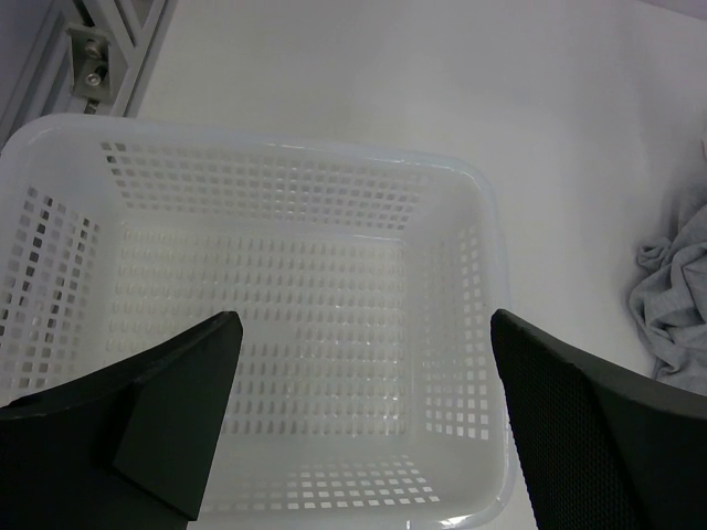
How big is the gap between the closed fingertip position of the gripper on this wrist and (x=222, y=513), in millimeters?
184

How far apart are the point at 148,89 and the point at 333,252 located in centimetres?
24.3

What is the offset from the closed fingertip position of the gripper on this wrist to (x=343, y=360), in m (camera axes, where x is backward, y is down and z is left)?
(-0.232, 0.065, 0.015)

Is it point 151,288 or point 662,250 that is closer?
point 151,288

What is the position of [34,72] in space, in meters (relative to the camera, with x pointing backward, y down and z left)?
(-0.400, -0.181, 0.304)

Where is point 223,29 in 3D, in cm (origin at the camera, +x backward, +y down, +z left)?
(-45.5, -25.2, 14.4)

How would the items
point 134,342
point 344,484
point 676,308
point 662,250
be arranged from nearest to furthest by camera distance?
1. point 344,484
2. point 134,342
3. point 676,308
4. point 662,250

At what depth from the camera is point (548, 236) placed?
46.3cm

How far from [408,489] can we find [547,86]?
18.75 inches

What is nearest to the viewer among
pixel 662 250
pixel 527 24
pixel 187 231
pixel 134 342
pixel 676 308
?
pixel 134 342

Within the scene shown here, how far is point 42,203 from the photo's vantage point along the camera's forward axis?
0.973ft

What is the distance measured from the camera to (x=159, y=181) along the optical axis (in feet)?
1.115

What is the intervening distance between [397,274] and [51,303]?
0.280m

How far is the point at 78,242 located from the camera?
1.100 ft

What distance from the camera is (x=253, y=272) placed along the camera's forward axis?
15.26 inches

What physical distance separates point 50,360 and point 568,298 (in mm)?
463

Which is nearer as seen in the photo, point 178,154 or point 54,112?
point 178,154

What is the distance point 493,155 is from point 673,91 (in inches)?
11.67

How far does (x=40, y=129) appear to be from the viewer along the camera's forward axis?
0.286m

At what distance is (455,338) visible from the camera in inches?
13.55

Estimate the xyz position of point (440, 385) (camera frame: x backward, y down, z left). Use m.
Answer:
(-0.353, 0.099, -0.066)

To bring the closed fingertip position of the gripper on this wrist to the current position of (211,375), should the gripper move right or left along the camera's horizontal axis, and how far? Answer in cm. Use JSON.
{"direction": "left", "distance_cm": 4.3}

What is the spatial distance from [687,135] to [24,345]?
72.6 centimetres

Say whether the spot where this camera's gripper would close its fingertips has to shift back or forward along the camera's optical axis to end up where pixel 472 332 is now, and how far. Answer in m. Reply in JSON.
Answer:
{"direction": "forward", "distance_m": 0.179}

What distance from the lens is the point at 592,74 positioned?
0.540m

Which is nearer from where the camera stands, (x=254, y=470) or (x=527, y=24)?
(x=254, y=470)

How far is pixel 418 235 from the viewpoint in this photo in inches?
15.95
